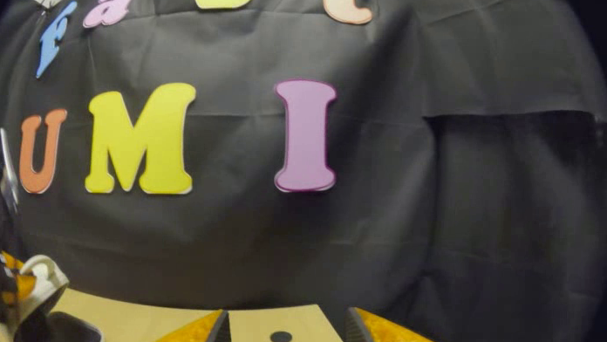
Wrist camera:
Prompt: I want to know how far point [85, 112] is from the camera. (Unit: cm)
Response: Around 65.0 centimetres.

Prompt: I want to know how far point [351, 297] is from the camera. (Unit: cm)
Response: Around 80.8 centimetres.

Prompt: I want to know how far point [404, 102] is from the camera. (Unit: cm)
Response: Around 87.1 centimetres.

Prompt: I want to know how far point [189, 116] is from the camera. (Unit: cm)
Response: Around 69.6 centimetres.

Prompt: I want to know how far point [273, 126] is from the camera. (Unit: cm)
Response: Around 73.9 centimetres.

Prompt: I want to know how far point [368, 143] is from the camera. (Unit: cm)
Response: Around 82.7 centimetres.

